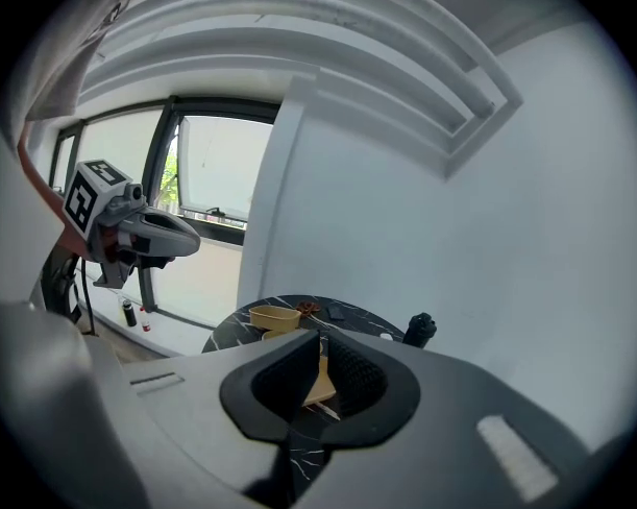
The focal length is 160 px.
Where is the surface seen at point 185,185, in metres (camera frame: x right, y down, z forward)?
(-1.120, -0.580, 1.031)

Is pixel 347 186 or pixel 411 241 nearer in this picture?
pixel 347 186

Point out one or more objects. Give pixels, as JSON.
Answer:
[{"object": "tan container", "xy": [275, 318]}]

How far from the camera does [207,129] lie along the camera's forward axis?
0.844 m

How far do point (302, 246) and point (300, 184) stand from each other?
296 mm

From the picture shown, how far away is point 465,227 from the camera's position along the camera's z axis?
626 mm

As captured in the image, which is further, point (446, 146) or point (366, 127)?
point (446, 146)

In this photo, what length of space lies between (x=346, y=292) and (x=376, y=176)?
2.094 feet

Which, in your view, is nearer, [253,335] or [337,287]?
[253,335]

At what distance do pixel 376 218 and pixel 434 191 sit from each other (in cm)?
43.5

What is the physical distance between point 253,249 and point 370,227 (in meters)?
0.586

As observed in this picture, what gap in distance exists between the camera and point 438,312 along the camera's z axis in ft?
2.275

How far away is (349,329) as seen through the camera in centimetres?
61.9

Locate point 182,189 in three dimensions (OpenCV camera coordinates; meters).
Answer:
(-1.153, -0.553, 1.046)

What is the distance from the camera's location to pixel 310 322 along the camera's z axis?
24.24 inches

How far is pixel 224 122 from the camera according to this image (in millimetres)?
839

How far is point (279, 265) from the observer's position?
775mm

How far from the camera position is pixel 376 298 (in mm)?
895
